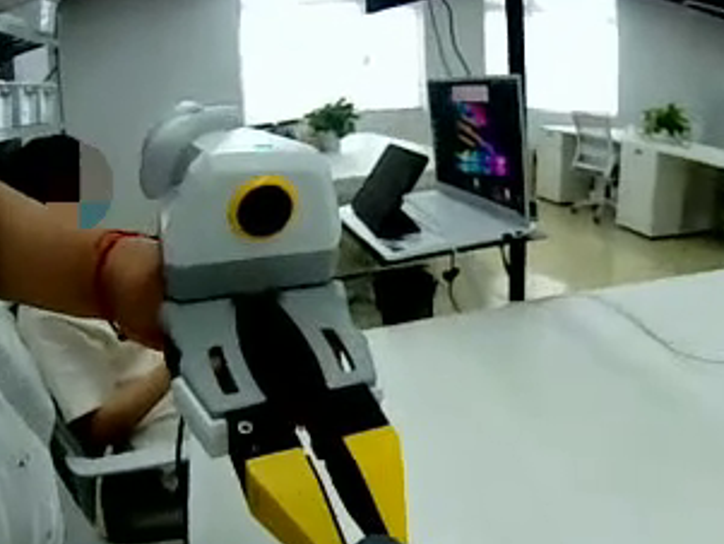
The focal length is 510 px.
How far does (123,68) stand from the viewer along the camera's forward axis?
12.398ft

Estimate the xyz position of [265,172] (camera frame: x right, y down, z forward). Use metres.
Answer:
(-0.037, -0.039, 0.192)

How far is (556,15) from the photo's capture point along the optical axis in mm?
4319

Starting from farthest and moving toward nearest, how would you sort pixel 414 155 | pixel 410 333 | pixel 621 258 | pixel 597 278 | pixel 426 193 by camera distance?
pixel 621 258, pixel 597 278, pixel 426 193, pixel 414 155, pixel 410 333

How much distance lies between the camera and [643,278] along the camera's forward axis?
2802 mm

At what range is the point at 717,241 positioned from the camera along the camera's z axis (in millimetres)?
3514

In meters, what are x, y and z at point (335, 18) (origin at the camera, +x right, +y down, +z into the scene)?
(-0.278, -2.243, 4.112)

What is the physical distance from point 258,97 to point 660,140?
3318mm

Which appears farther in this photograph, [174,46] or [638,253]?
[174,46]

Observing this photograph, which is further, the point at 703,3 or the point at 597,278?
the point at 703,3

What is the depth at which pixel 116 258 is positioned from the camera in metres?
0.264

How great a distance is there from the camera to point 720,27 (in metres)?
4.582

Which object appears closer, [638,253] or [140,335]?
[140,335]

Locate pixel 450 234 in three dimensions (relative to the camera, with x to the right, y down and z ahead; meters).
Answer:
(0.139, -0.060, 0.793)

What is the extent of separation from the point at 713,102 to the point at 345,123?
4.692 metres

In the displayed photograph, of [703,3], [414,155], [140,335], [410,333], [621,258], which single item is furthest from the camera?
[703,3]

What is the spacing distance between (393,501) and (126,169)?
14.819ft

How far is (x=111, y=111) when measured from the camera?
385.6 cm

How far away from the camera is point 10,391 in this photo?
67.5 centimetres

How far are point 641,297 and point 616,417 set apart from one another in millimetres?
361

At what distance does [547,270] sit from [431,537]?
282.6 centimetres

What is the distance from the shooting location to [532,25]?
14.150ft

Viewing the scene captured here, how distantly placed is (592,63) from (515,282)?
4587 millimetres
